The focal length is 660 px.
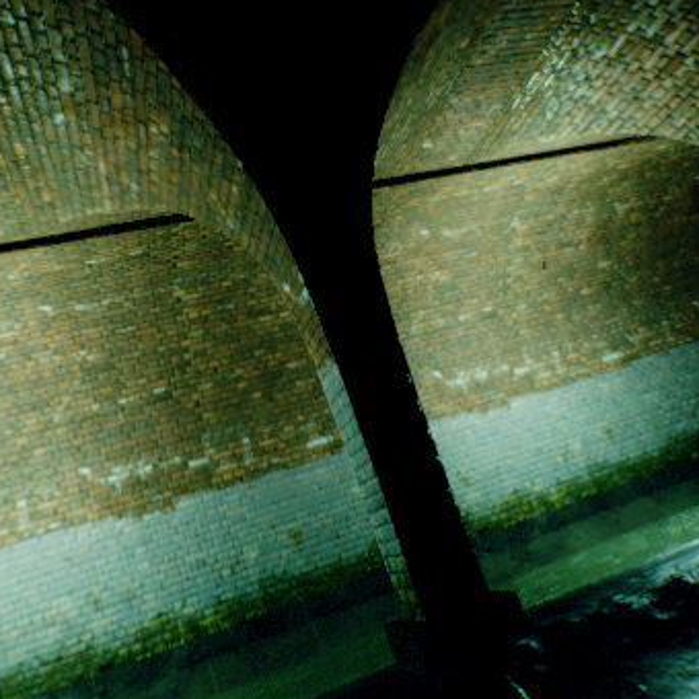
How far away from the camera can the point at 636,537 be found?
8702 millimetres

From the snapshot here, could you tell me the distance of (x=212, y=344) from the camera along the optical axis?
8.68 metres

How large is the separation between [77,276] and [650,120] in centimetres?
637

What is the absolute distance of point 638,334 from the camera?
1105 centimetres

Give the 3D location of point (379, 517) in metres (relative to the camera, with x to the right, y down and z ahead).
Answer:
(0.17, 1.01, 4.18)

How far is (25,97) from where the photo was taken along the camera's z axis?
4.44m

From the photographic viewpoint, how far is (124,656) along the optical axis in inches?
307

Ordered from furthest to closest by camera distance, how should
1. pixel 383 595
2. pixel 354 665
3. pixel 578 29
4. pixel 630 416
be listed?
pixel 630 416, pixel 383 595, pixel 354 665, pixel 578 29

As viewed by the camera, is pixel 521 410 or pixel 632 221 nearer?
pixel 521 410

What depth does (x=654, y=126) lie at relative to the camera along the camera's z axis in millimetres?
6891

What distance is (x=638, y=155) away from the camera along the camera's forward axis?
362 inches

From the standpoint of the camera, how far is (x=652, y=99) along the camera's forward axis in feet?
21.8

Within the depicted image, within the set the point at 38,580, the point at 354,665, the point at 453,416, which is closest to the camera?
the point at 354,665

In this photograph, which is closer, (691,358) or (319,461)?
(319,461)

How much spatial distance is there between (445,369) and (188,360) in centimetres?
378

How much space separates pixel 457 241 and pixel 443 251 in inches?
10.1

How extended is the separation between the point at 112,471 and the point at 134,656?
2.12 metres

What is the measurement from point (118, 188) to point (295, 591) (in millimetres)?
5494

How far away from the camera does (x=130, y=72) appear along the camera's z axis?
405 cm

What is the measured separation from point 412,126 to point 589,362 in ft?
18.7

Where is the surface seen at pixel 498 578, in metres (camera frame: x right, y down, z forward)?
(1.79, 2.75, 8.49)

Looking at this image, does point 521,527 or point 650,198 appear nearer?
point 521,527

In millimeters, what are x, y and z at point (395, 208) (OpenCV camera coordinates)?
(567, -1811, 8221)
